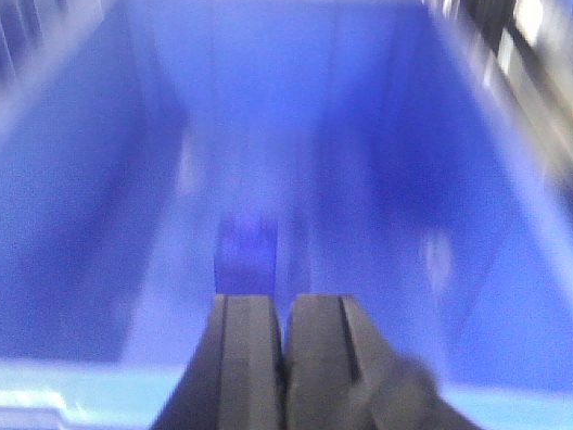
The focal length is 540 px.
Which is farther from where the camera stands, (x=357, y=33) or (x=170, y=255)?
(x=357, y=33)

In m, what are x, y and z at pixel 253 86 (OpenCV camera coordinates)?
(-0.038, -0.149, 0.613)

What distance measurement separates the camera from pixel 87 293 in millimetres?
453

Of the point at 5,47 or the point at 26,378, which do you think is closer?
the point at 26,378

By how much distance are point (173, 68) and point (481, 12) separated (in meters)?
0.503

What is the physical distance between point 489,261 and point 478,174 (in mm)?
64

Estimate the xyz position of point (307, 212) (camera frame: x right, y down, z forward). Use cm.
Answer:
(2.1, -0.3, 54.3)

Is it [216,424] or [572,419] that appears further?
[572,419]

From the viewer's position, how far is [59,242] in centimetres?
42.4

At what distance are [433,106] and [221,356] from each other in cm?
44.9

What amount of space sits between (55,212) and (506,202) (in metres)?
0.323

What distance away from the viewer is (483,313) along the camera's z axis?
359 millimetres

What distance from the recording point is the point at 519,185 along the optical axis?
32.2cm

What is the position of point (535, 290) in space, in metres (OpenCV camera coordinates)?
(0.131, 0.040, 0.288)

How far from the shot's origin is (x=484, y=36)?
0.828m

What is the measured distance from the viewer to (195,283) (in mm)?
465

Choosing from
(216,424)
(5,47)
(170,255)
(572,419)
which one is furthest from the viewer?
(5,47)

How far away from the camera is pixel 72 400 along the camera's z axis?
211 mm

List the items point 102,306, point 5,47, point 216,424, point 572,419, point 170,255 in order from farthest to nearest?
point 5,47, point 170,255, point 102,306, point 572,419, point 216,424

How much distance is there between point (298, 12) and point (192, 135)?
187 mm

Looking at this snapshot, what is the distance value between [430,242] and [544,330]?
20.5cm

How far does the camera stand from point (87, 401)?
8.29 inches

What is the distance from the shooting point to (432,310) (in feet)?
1.483
